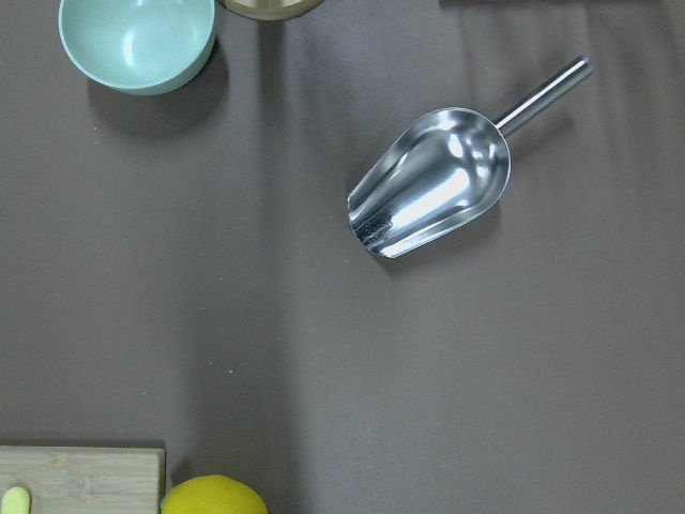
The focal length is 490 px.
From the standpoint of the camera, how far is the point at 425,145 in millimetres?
432

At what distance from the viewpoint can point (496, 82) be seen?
465mm

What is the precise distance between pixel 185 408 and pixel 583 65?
1.467 ft

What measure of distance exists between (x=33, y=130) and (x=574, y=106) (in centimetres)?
51.0

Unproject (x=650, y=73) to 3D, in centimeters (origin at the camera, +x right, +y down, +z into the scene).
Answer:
(28.8, -17.1, 46.3)

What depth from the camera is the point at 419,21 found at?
47.4 cm

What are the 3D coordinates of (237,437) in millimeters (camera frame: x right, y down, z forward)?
(-94, 160, 436)

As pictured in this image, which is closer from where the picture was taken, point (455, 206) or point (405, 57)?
point (455, 206)

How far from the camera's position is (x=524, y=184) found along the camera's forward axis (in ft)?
1.490

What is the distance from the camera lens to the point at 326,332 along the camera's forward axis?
1.455 ft

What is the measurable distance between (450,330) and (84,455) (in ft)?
1.095

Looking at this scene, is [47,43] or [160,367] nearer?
[160,367]

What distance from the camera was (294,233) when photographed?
1.489 feet

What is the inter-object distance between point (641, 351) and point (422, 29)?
1.169 feet

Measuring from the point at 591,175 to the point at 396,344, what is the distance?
9.31 inches

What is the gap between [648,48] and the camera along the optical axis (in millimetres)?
466

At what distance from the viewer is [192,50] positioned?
1.535 feet

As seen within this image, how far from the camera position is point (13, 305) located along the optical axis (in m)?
0.452

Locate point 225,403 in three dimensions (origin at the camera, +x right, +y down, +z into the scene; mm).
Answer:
(-105, 131, 439)

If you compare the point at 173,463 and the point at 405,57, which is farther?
the point at 405,57

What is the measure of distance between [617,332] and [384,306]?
0.677 ft
